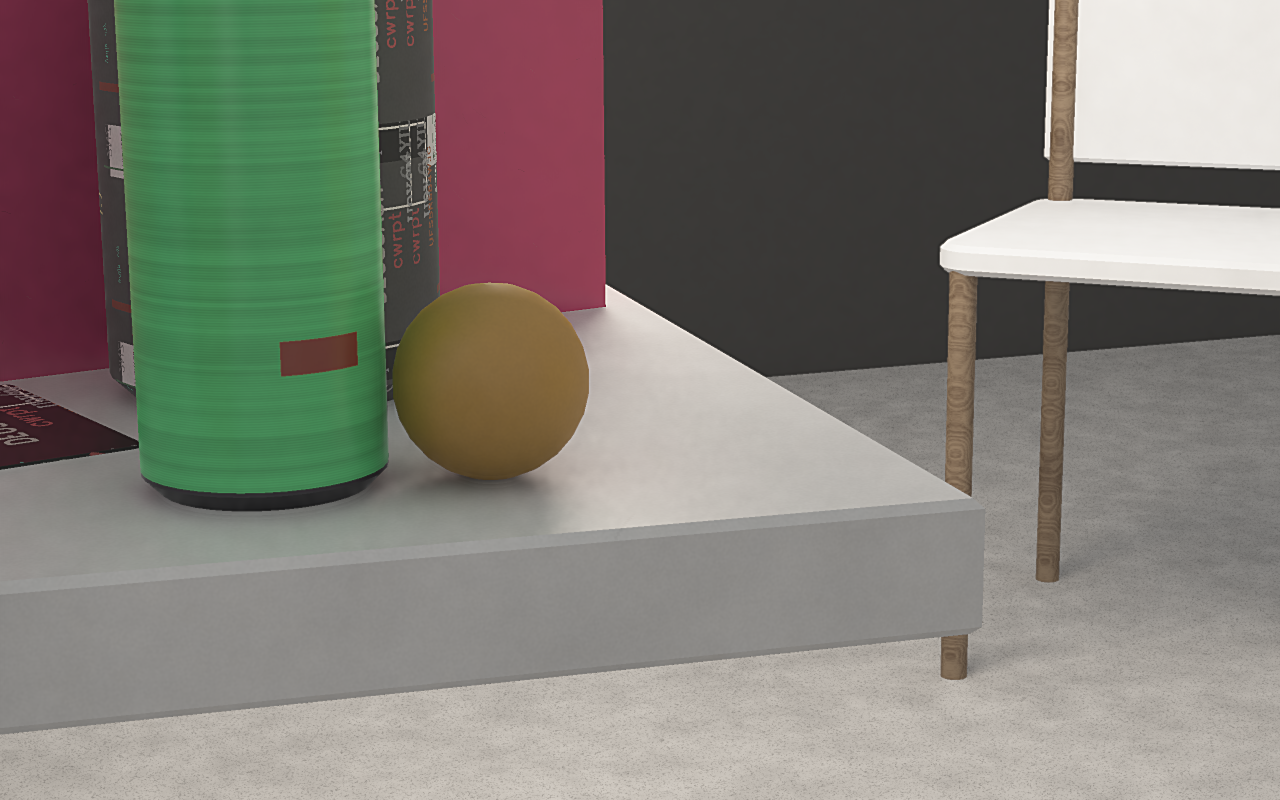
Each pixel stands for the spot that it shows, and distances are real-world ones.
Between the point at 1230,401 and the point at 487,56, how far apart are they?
3.159 metres

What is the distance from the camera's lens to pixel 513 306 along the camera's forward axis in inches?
18.55

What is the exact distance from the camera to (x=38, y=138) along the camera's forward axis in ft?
1.925

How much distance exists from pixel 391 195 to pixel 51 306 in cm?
11.1

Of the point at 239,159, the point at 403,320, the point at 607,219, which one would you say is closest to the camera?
the point at 239,159

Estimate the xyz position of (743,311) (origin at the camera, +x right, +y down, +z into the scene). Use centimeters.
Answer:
(17.8, -15.2, 382.3)

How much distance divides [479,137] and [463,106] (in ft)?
0.035

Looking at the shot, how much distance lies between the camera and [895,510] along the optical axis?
0.463 m

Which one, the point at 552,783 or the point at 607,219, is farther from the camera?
the point at 607,219

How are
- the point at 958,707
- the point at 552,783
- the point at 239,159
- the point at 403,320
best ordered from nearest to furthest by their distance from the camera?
the point at 239,159
the point at 403,320
the point at 552,783
the point at 958,707

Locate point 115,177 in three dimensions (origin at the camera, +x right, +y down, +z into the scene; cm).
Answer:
(-12.9, -5.5, 54.6)

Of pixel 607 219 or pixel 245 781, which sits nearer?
pixel 245 781

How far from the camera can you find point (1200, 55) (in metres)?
2.492

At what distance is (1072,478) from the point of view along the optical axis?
3164 millimetres

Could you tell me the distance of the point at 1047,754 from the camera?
2.134m

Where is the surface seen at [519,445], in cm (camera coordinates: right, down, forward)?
(-2.5, 1.0, 47.0)

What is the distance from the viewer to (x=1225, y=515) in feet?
9.734

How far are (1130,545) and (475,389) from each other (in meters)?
2.464

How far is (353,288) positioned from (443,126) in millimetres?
203

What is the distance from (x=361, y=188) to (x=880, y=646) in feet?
6.695

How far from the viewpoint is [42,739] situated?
2190 mm

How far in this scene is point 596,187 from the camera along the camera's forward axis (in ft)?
2.259

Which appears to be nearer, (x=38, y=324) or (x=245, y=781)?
(x=38, y=324)
